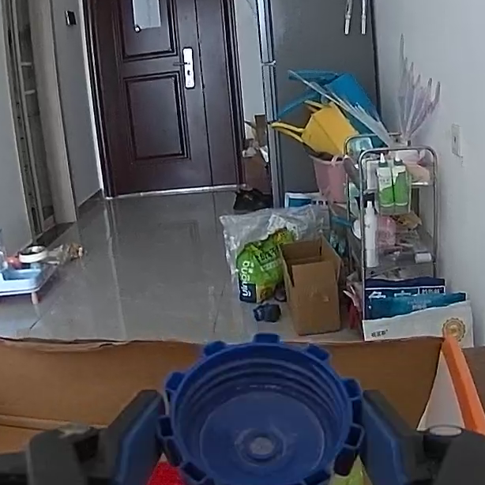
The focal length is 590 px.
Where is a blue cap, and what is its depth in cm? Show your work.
Pixel: (257, 427)
Edge pixels: (163, 446), (362, 409)
Apparent size = sqrt((362 - 163)^2 + (446 - 409)^2) = 202 px
True size ≈ 4.6 cm
Distance = focal length * true size / apparent size = 590 * 4.6 / 202 = 13.4 cm
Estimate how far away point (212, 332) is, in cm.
225.4
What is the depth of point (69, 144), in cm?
388.7
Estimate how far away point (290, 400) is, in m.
0.144
